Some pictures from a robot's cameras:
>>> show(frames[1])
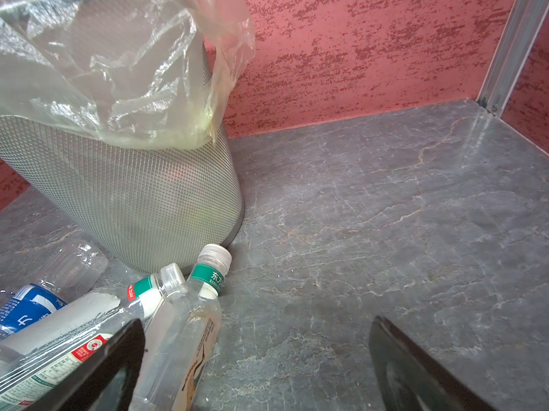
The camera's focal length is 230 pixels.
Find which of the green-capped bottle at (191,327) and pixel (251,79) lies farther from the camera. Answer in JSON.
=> {"result": "pixel (251,79)"}
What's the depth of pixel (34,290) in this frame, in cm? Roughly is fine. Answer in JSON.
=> {"result_cm": 26}
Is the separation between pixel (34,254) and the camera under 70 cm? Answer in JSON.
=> {"result": true}
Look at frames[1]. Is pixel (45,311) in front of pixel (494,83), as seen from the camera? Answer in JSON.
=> {"result": true}
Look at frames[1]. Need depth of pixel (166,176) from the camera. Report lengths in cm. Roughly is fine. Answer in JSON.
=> {"result_cm": 23}
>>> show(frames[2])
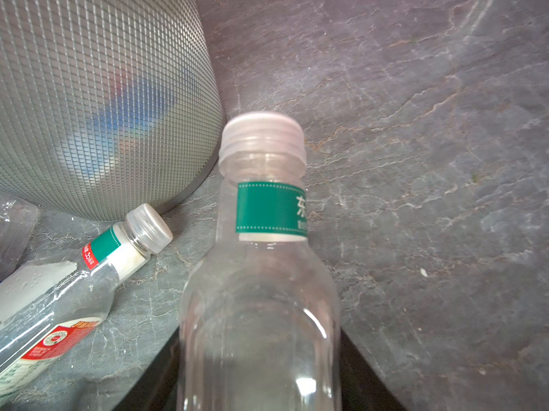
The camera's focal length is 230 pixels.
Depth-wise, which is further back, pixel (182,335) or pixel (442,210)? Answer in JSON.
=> {"result": "pixel (442,210)"}
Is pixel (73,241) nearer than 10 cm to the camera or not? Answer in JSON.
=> {"result": false}
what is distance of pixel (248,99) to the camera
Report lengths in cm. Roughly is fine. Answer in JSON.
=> {"result_cm": 28}
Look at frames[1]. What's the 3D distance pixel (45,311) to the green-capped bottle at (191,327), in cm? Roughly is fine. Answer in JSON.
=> {"result_cm": 19}
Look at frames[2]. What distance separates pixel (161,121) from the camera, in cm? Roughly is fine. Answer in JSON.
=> {"result_cm": 16}
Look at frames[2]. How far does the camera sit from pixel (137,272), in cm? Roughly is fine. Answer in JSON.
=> {"result_cm": 21}
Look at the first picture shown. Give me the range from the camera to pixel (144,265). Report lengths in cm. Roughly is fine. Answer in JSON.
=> {"result_cm": 30}
